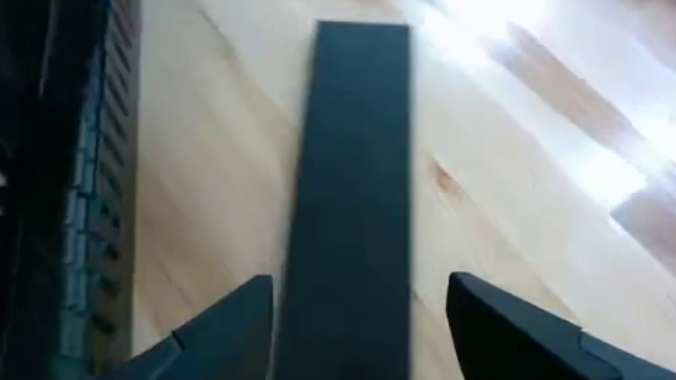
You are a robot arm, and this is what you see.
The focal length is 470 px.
[INFO] distance, fingertips to the flat black strip at pixel (349, 209): 9.1 cm
